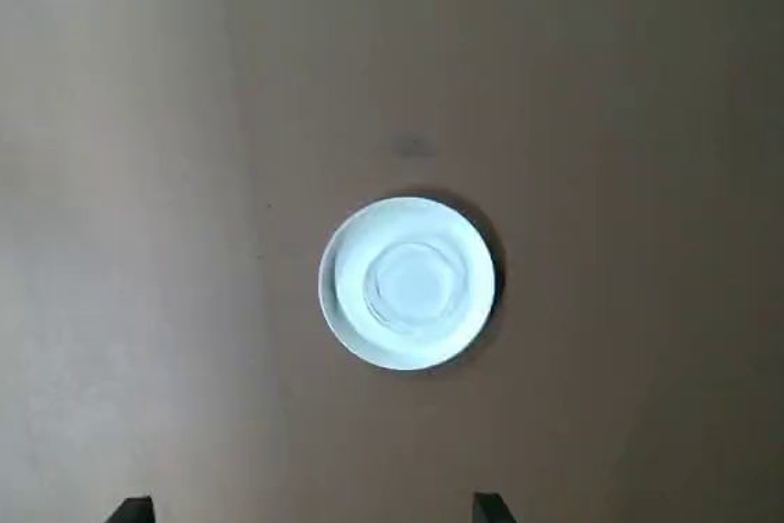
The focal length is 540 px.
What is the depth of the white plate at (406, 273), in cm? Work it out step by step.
Real size ~ 18.5 cm
Edge pixels: (319, 283), (495, 283)
Apparent size = 495 - 319 = 176 px
Distance = focal length * real size / apparent size = 540 * 18.5 / 176 = 56.8 cm
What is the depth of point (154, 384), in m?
0.62
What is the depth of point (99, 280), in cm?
59.6
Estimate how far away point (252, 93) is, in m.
0.55
